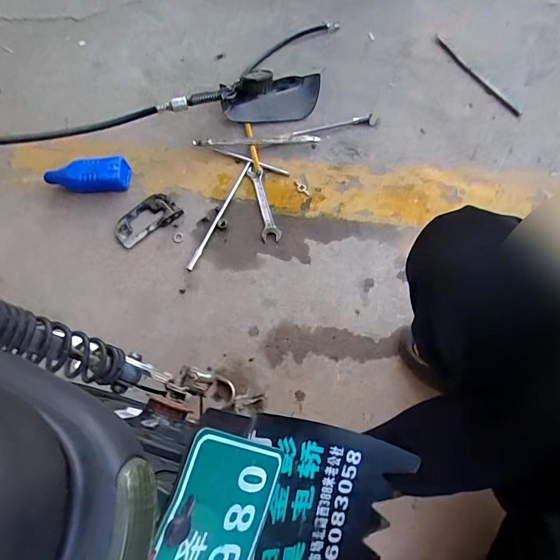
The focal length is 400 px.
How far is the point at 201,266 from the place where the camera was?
2.713 feet

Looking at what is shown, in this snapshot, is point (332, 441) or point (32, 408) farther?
point (332, 441)

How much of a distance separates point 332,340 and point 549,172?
58.8cm

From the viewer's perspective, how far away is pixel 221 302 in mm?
803

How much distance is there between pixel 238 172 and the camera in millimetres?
907

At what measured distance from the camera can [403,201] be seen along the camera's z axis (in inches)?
33.39

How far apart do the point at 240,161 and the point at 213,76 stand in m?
0.26

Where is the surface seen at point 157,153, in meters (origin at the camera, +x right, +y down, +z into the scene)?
(-0.283, -0.293, 0.920)

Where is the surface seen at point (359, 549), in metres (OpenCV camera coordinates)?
(0.087, 0.295, 0.436)

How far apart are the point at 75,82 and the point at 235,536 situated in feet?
3.66

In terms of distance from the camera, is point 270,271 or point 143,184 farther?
point 143,184

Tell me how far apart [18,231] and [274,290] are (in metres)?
0.56

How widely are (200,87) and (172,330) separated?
602 millimetres

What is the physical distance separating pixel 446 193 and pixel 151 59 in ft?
2.60

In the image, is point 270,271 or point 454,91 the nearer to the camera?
point 270,271

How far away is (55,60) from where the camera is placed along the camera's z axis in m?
1.01

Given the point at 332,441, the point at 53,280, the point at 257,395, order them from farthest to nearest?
the point at 53,280, the point at 257,395, the point at 332,441

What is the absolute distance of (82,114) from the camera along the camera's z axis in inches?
40.64

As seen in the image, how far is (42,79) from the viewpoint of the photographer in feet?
3.29

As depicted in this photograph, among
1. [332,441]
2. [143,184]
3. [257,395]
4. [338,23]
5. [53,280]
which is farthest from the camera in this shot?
[338,23]

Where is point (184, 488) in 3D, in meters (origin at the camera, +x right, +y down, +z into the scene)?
(-0.053, 0.115, 0.219)

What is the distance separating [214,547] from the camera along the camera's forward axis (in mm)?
241

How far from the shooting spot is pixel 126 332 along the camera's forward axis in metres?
0.78
